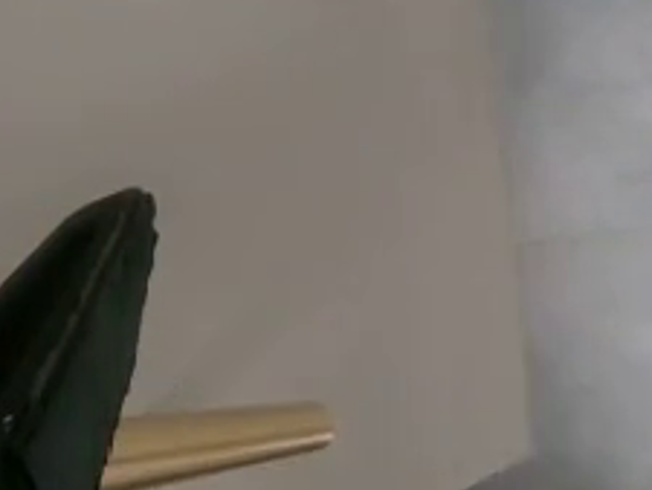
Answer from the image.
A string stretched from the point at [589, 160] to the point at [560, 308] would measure 12.7 cm.
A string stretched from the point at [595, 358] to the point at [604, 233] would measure 10.3 cm.
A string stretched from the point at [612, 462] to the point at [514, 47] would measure 36.2 cm.
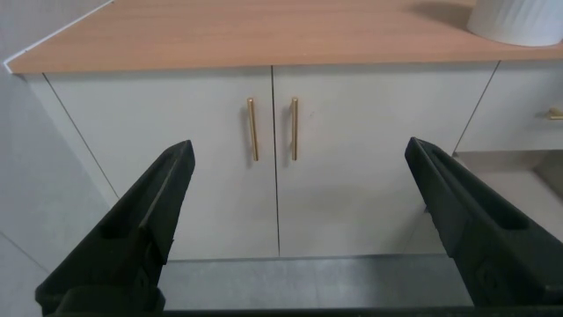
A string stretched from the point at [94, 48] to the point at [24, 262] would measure 41.2 cm.
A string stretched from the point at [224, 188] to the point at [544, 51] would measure 67.9 cm.
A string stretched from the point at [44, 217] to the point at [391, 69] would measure 71.4 cm.
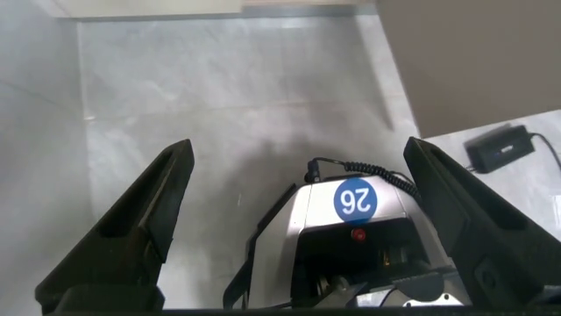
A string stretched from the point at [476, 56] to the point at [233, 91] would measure 60.2 cm.
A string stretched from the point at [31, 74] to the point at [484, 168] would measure 124.4 cm.
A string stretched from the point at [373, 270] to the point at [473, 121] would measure 38.3 cm.
